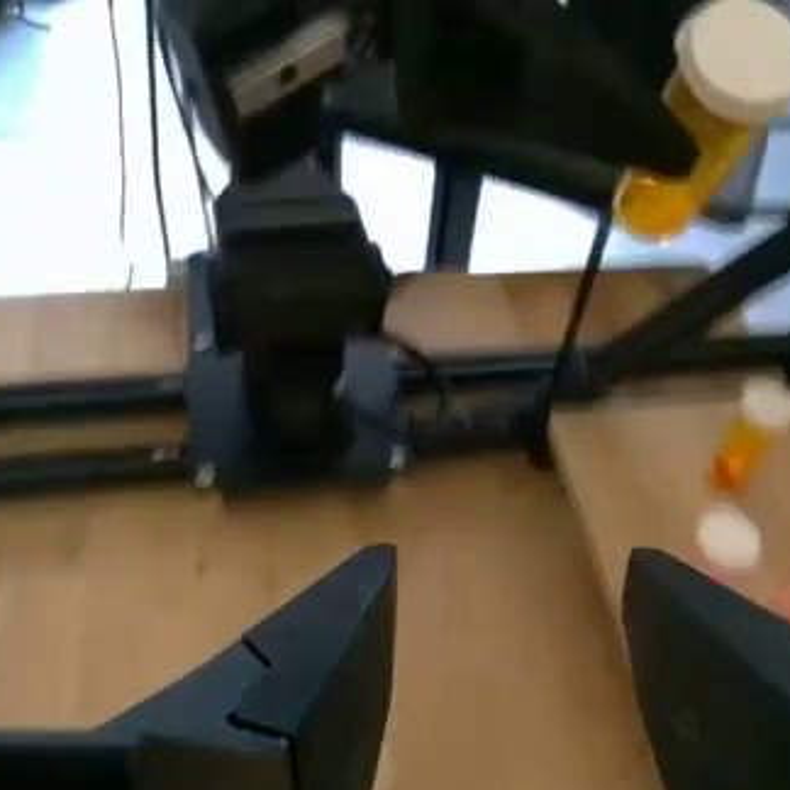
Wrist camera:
What's the horizontal offset of the bottle seen at x=720, y=162 from the tool tip in this view?
A. right: 6cm B. left: 6cm
-> A
